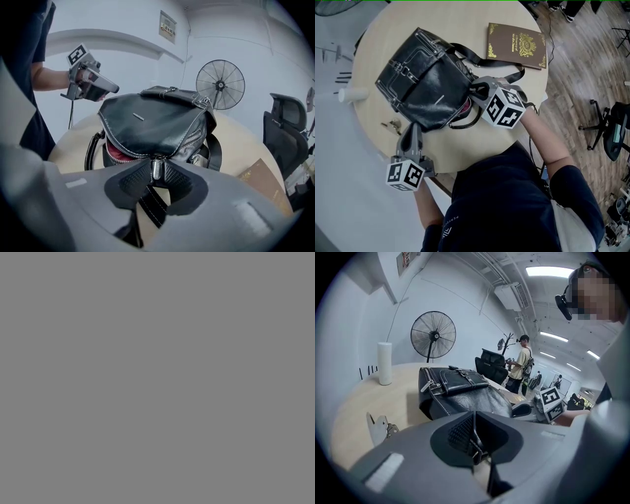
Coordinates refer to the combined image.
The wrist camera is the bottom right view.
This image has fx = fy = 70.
**Question:** distance camera pixel <444, 388>
Use cm.
**Answer:** 16.9 cm

**Question:** Need to know if pixel <540, 350> is further from the camera than pixel <481, 325>. Reply YES or NO.
**Answer:** YES

**Question:** Give me the range from the camera to pixel <443, 398>. Use cm.
**Answer:** 15.2 cm

**Question:** I'm trying to figure out how much farther back pixel <457, 393> is than pixel <451, 405>. Any idea, in cm?
**Answer:** 5.0 cm

**Question:** How far is pixel <485, 386> from where the picture was taken, in cm?
**Answer:** 27.4 cm

**Question:** what's the real distance pixel <444, 388> to pixel <540, 350>
Use cm.
**Answer:** 520.3 cm

**Question:** Measure the straight-line distance from pixel <451, 405> to pixel <481, 325>. Use cm.
**Answer:** 224.8 cm

**Question:** Using depth, how far is pixel <457, 393> from pixel <443, 398>, in cm?
**Answer:** 4.4 cm

